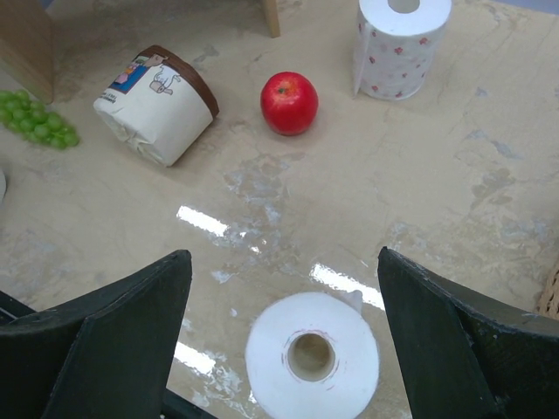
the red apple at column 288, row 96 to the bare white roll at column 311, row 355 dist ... 29.9 centimetres
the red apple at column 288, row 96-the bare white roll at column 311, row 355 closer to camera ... The bare white roll
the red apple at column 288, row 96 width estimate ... 7.5 centimetres
